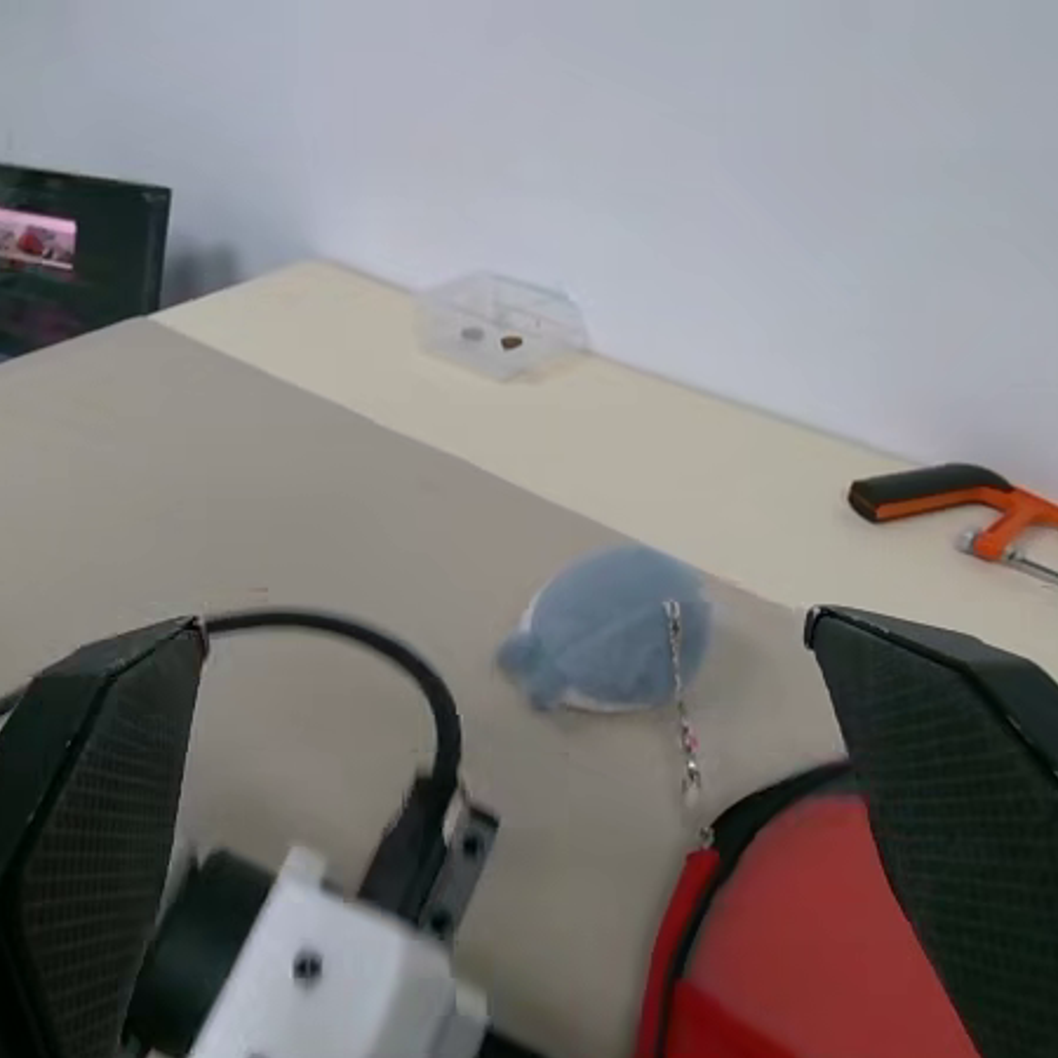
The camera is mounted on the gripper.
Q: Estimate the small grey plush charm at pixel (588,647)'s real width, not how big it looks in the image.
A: 9.6 cm
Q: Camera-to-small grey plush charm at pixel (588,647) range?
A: 46.2 cm
